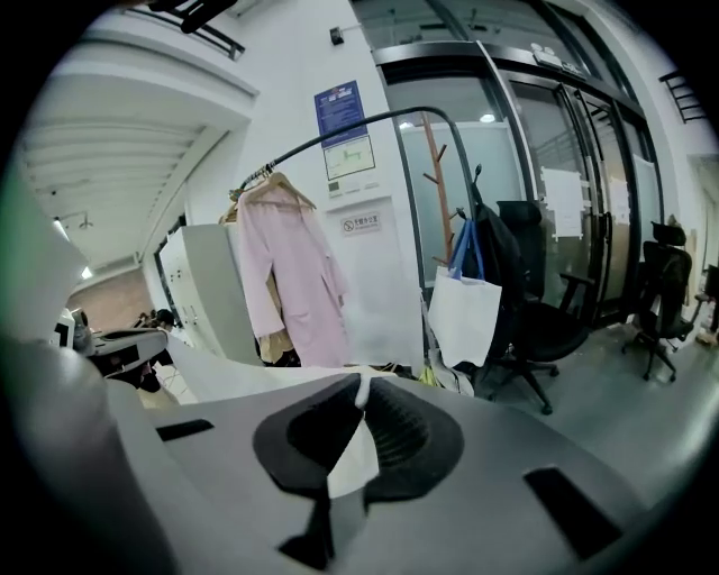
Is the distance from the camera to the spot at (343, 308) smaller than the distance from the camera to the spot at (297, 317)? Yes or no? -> No
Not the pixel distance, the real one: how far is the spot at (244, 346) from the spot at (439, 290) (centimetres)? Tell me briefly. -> ~172.1 cm
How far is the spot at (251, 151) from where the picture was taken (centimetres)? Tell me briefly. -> 97.0 cm.
